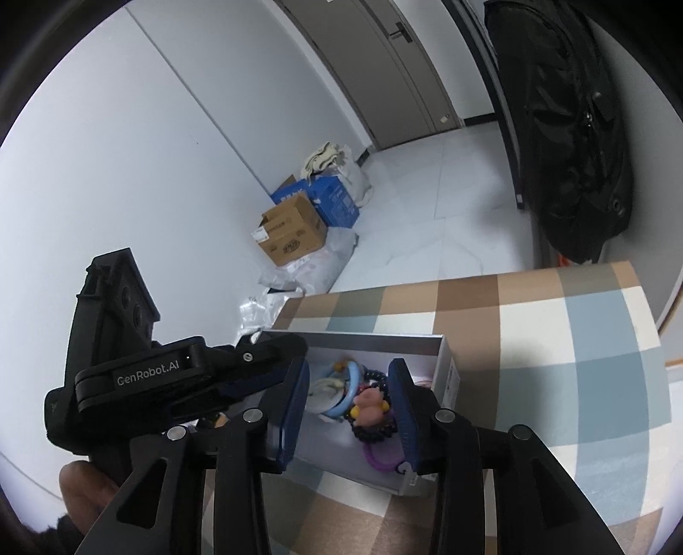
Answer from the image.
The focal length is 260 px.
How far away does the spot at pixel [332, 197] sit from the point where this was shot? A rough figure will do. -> 1238 mm
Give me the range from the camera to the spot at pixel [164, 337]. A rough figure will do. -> 790 mm
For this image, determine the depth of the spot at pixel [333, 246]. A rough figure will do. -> 1116 mm
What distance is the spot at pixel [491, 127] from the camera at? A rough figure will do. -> 1523 mm
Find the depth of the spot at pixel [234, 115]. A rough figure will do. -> 1045 mm
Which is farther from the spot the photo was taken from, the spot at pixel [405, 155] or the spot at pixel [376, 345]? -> The spot at pixel [405, 155]
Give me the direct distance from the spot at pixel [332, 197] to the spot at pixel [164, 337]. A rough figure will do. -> 984 mm
